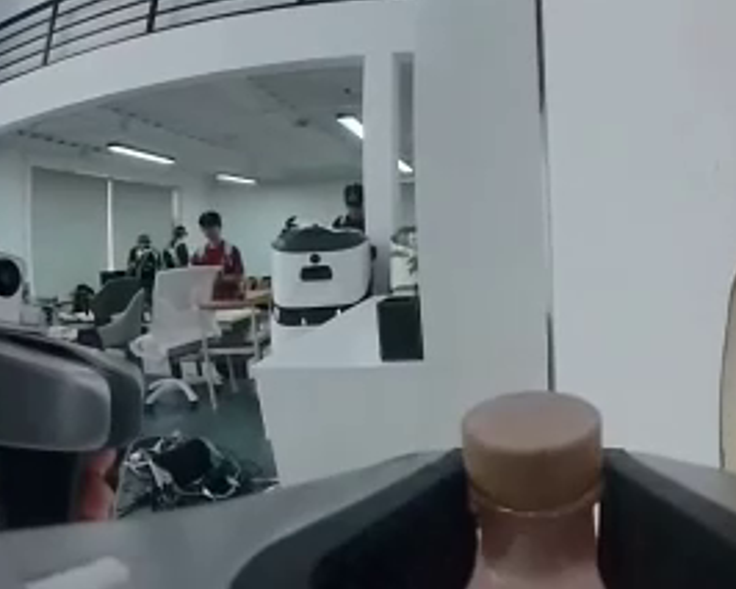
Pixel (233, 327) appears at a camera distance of 299 cm.
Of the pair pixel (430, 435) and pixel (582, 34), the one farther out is pixel (430, 435).
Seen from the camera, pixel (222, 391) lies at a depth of 292 cm.
